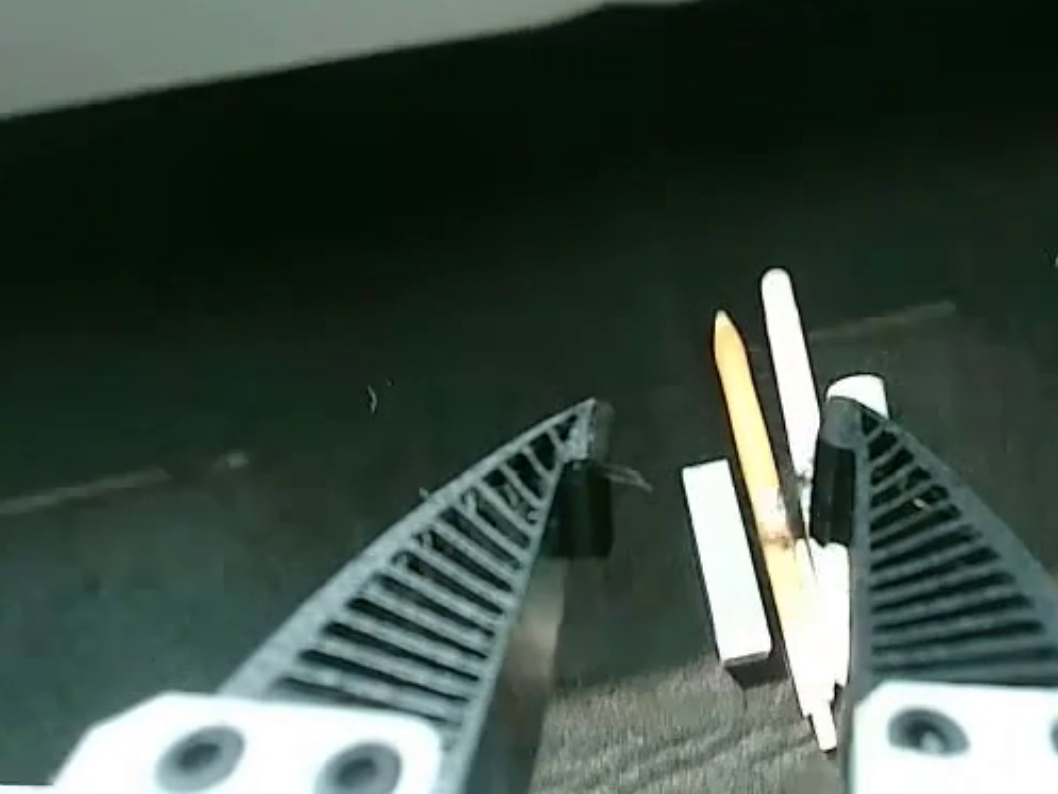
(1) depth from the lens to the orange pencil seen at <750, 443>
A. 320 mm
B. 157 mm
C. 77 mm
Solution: A.
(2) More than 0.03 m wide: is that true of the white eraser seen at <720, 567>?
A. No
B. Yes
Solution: A.
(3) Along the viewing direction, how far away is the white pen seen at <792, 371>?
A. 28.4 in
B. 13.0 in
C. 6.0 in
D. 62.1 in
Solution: B.
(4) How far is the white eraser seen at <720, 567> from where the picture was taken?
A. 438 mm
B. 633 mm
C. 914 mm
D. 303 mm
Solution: D.
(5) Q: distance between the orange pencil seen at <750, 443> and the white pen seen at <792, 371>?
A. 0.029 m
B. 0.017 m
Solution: A.
